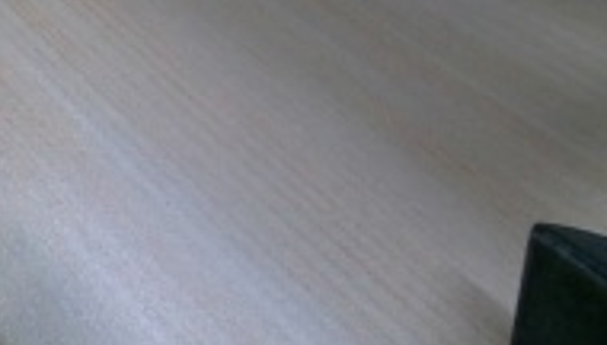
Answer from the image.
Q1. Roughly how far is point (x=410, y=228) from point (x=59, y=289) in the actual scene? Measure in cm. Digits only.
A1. 5.7

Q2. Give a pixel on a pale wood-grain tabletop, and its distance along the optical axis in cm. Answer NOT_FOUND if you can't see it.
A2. (x=142, y=81), 12.6 centimeters

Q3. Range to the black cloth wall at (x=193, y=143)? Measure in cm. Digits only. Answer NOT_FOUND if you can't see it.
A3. NOT_FOUND

